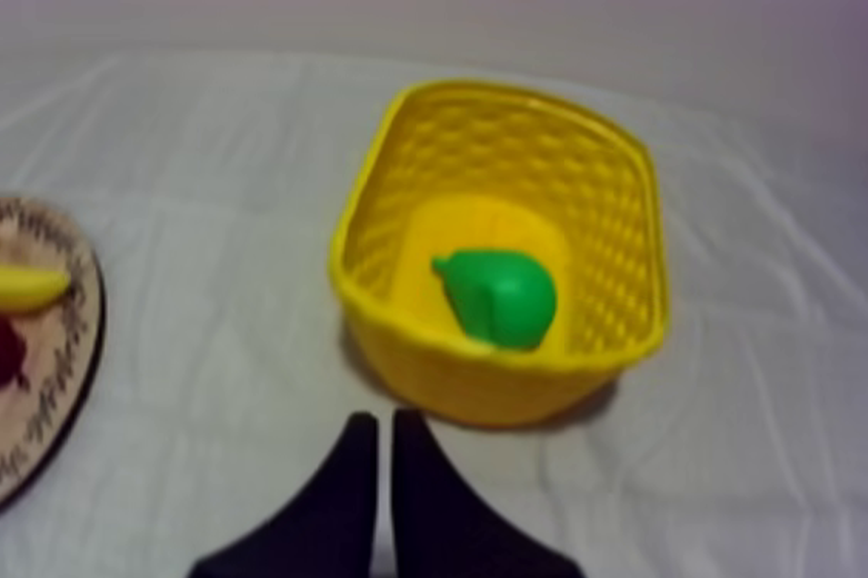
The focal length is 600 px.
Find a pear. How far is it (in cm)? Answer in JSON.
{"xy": [501, 292], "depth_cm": 37.8}
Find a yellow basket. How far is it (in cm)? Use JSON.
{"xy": [501, 170], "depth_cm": 44.5}
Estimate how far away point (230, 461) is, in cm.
33.5
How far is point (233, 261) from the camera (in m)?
0.419
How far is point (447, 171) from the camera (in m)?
0.446
